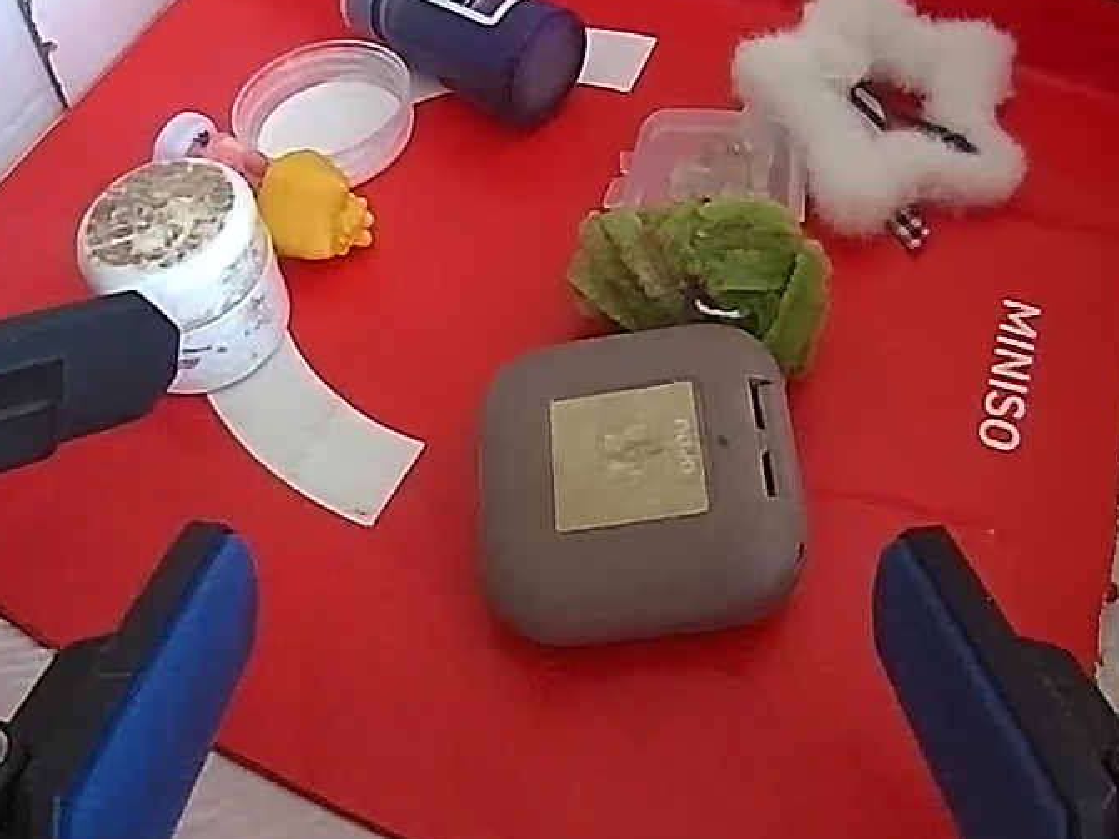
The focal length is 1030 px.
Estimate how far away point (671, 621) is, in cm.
14.0
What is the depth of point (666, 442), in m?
0.150
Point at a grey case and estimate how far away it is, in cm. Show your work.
Location: (644, 484)
Edge pixels: (479, 505), (797, 465)
Apparent span = √((797 − 479)² + (505 − 465)²) = 321 px
Actual span ≈ 4.7 cm
Distance from the camera = focal length × actual span / apparent span = 1030 × 4.7 / 321 = 15.1 cm
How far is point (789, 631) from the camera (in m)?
0.148
